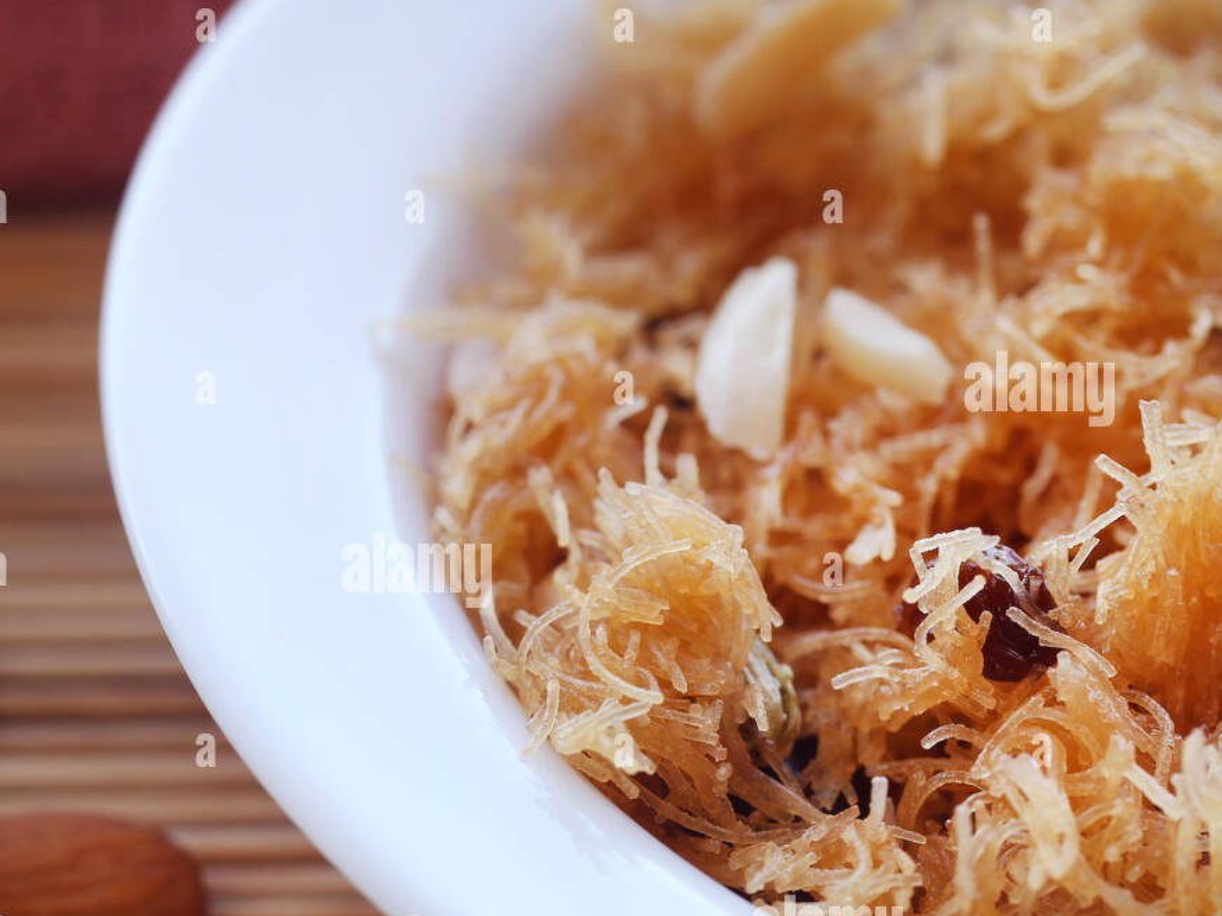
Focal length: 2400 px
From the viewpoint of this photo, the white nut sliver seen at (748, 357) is 17 centimetres away.
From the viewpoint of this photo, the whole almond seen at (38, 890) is 18 centimetres away.
